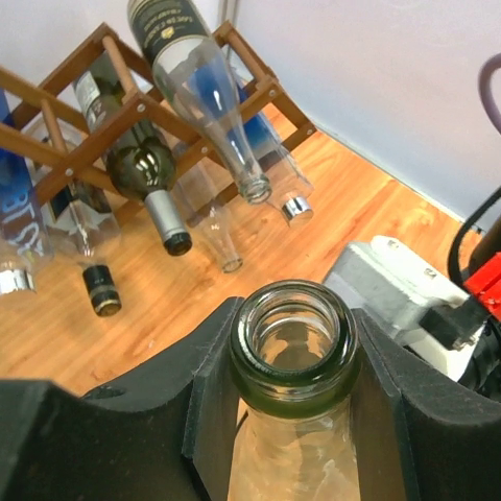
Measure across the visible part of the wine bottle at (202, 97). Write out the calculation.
Physical size: about 6.7 cm
Edge pixels: (176, 111), (232, 83)
Size in pixels = sqrt((232 - 176)^2 + (111 - 83)^2) = 63 px
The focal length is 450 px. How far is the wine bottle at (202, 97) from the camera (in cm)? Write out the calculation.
Distance = focal length * physical size / size in pixels = 450 * 6.7 / 63 = 47.9 cm
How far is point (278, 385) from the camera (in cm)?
11.6
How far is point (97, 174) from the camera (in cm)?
49.9
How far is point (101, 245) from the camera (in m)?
0.505
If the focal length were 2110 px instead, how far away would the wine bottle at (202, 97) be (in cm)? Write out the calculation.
Distance = focal length * physical size / size in pixels = 2110 * 6.7 / 63 = 224.4 cm
